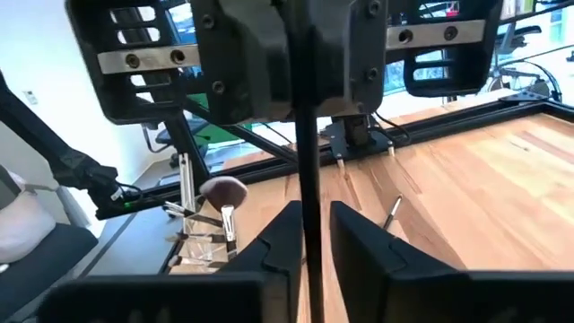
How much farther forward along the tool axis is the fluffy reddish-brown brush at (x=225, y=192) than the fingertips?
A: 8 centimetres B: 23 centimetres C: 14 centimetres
B: 23 centimetres
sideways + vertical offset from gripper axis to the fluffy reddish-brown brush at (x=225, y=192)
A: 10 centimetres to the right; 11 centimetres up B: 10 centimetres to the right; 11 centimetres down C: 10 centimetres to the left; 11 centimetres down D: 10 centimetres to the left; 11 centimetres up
C: 10 centimetres to the left; 11 centimetres down
